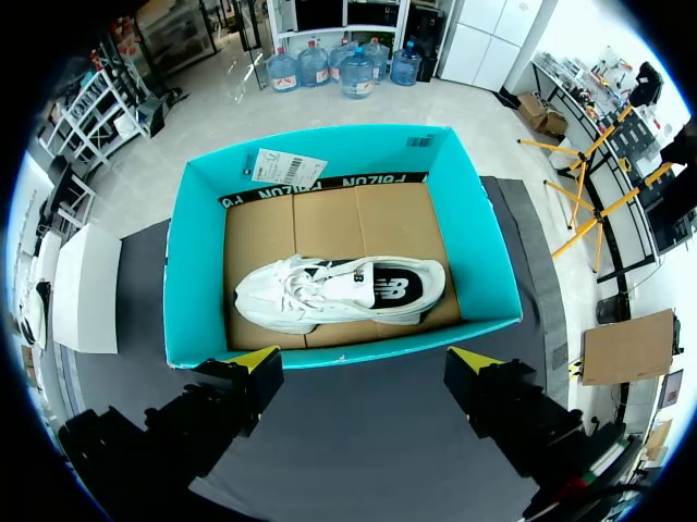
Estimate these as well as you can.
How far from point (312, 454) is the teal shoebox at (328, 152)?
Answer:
My estimate is 48.2 centimeters.
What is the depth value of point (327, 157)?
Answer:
Maybe 31.3 centimeters.
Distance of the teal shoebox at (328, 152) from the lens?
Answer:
Estimated at 30.5 centimeters.
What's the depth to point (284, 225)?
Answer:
37.6 centimeters.
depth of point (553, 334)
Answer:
Maybe 35.7 centimeters.
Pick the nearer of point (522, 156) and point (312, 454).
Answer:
Point (312, 454), by the look of it.
